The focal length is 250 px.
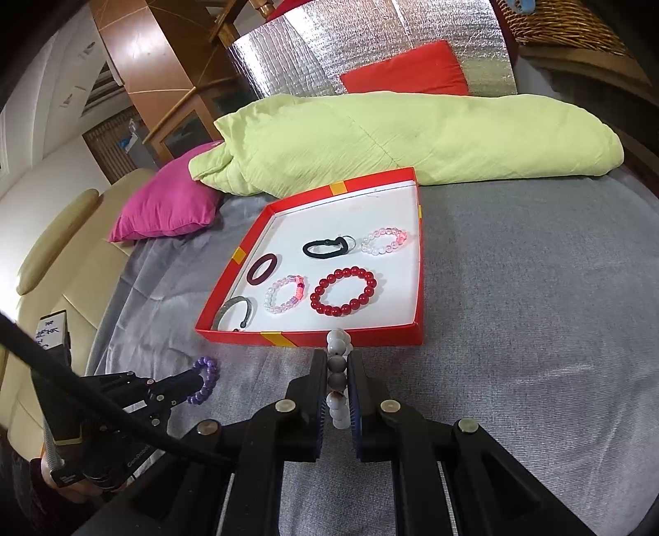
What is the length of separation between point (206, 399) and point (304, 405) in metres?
0.216

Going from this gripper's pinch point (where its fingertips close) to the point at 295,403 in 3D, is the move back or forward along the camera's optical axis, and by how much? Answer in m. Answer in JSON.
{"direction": "back", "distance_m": 0.051}

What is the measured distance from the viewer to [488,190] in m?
0.278

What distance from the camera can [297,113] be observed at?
1.225 ft

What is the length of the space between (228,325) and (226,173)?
349 mm

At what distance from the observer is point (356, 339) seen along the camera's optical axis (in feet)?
0.651

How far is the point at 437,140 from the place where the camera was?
0.967ft

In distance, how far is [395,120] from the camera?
12.14 inches

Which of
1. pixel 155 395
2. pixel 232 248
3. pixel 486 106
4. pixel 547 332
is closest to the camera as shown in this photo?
pixel 547 332

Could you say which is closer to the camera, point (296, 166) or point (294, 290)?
point (294, 290)

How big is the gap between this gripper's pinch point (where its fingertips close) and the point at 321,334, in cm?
7.5

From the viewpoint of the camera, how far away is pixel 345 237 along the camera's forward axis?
1.021 feet

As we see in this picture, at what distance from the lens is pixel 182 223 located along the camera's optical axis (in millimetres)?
530

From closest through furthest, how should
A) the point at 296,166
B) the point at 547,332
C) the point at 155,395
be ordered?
1. the point at 547,332
2. the point at 155,395
3. the point at 296,166

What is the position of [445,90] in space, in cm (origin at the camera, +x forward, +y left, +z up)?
(53.3, -33.8, 61.0)

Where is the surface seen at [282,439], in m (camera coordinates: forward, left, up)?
(0.065, 0.015, -0.044)

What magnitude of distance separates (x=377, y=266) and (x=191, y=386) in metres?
0.216

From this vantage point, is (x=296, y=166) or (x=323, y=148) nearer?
(x=323, y=148)

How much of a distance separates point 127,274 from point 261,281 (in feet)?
1.863

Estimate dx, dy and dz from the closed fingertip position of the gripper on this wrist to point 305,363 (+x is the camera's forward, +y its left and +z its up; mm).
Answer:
(90, 27, -28)

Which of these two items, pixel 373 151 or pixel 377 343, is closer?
pixel 377 343

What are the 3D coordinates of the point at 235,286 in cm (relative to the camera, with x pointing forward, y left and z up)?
(34.9, 14.3, 0.7)

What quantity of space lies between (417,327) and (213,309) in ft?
0.867

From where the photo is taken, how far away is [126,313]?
49.1 centimetres

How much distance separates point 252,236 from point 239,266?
0.061 meters

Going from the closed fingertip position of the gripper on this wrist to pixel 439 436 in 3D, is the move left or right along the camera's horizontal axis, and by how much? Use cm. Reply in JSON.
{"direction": "right", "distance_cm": 3.1}

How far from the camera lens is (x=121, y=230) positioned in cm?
52.8
